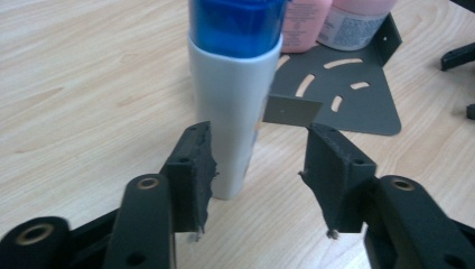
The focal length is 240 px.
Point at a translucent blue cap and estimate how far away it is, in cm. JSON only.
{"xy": [234, 25], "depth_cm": 7.2}
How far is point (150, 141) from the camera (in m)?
0.223
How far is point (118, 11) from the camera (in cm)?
32.0
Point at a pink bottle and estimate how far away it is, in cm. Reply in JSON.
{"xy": [303, 16], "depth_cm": 25.1}
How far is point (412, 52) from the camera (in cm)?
32.6
